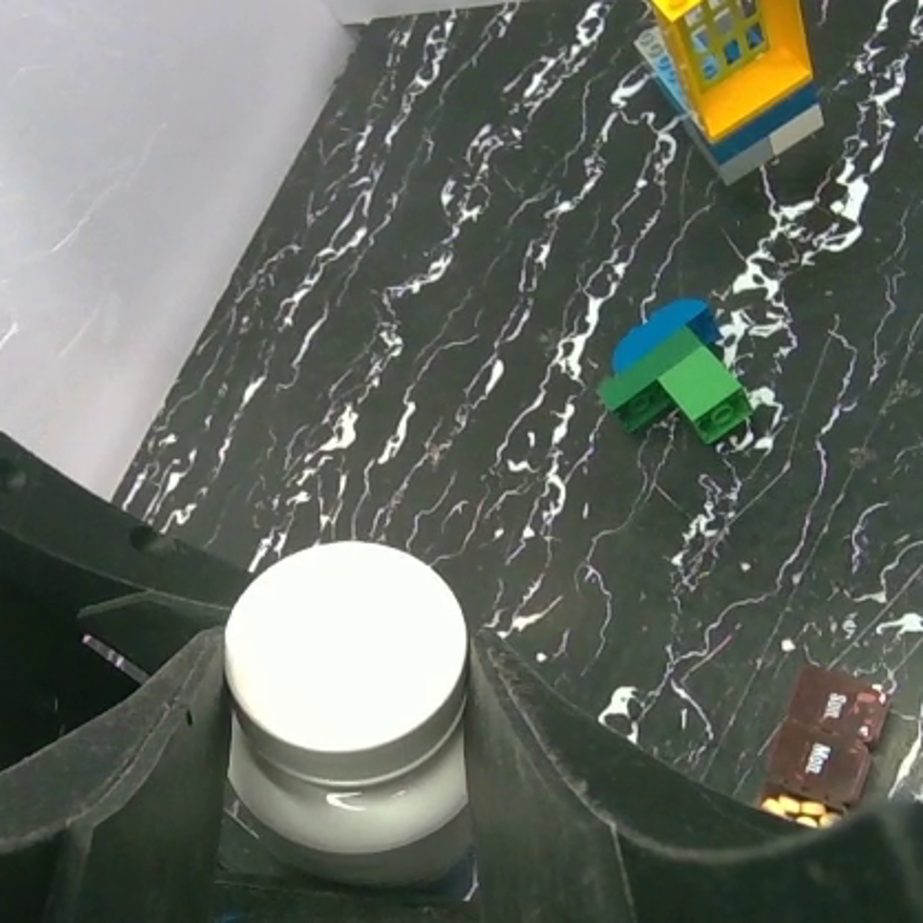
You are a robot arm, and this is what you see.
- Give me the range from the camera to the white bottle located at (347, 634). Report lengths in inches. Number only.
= 5.4
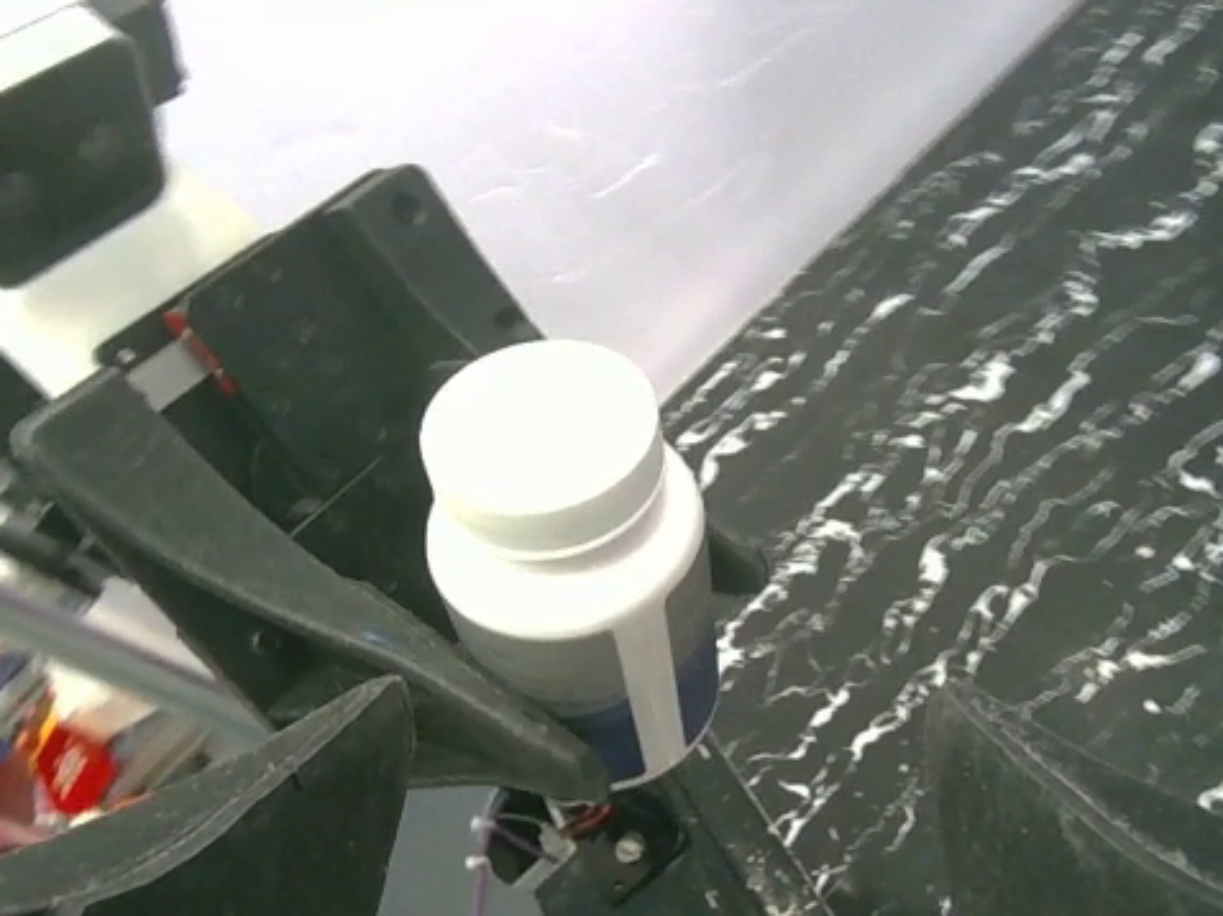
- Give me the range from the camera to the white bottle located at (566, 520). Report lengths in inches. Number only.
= 6.0
